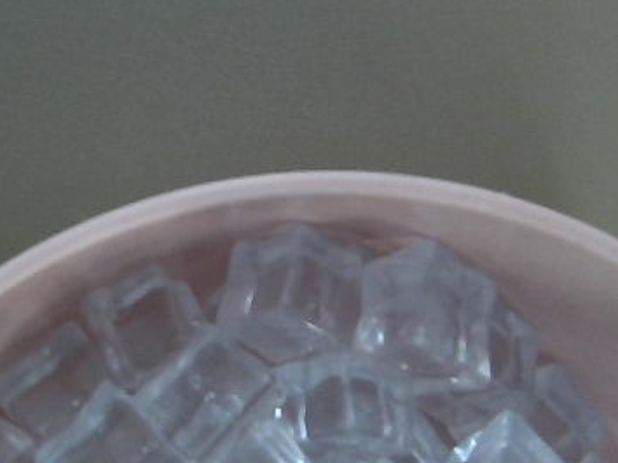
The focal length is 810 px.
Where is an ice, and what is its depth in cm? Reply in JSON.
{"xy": [290, 290], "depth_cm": 17.2}
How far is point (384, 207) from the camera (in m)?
0.135
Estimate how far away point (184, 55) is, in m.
0.226
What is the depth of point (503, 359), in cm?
17.0
